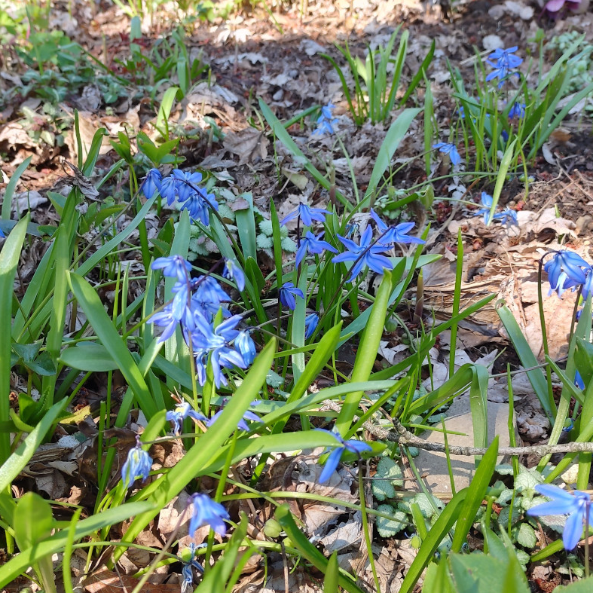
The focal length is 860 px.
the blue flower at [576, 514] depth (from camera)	33.7cm
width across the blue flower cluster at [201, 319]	4.7cm
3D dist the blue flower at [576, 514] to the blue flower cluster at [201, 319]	17.2cm
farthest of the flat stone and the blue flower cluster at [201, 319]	the flat stone
